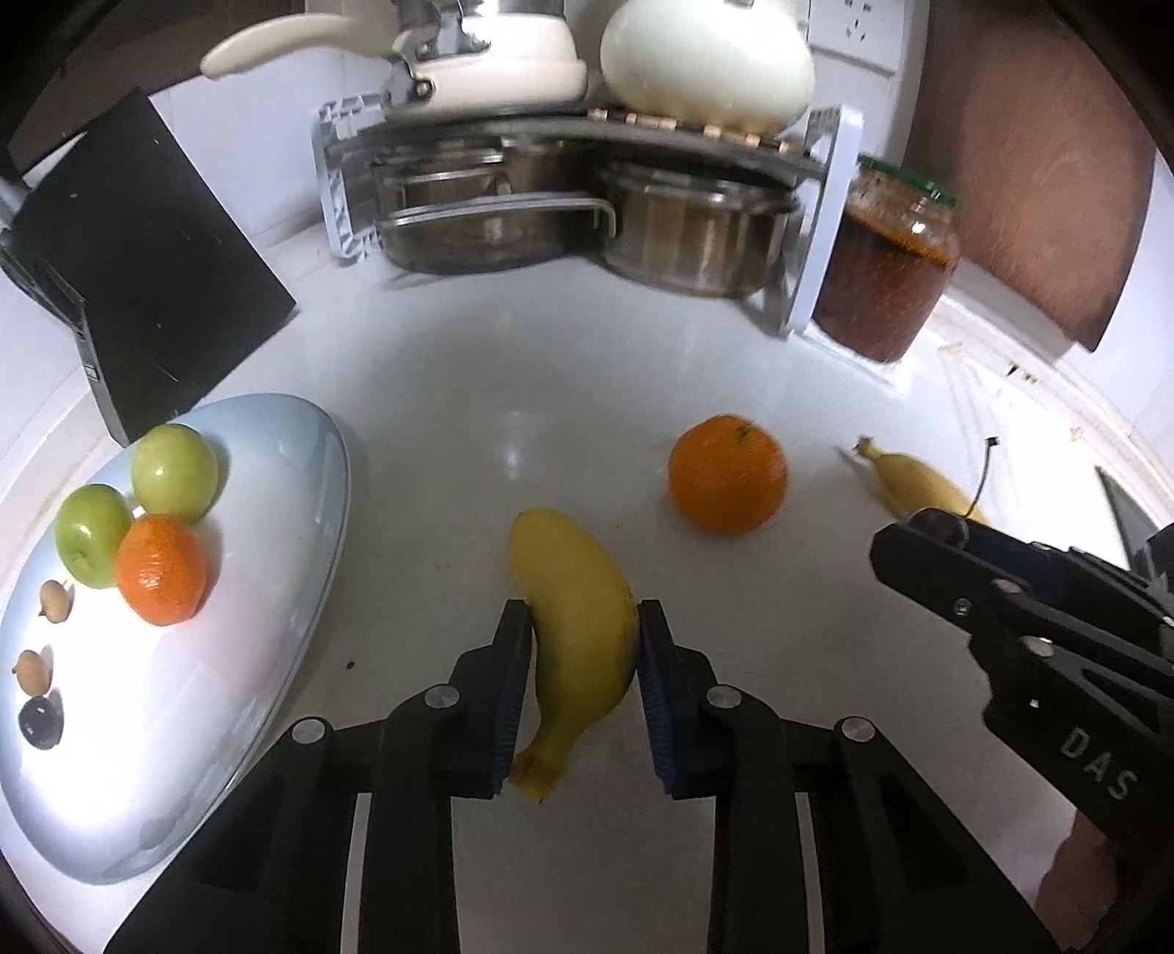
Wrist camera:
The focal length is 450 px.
If a laser pointer's dot moved from the banana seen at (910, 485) to the orange seen at (727, 468) on a screen displaying this picture, would it travel right or left? Left.
A point one quarter of the way from the banana toward the orange seen at (727, 468) lies on which side of the banana, left or right? Left.
